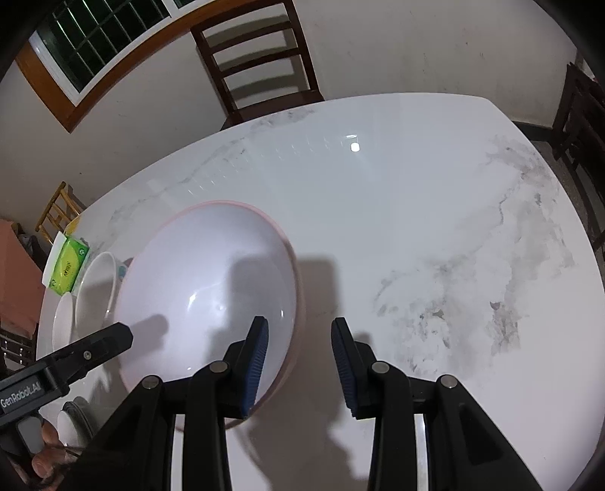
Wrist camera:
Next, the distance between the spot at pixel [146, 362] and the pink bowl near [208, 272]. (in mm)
Around 93 mm, point to point.
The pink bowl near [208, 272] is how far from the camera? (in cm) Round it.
19 cm or so.
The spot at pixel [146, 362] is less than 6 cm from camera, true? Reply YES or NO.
NO
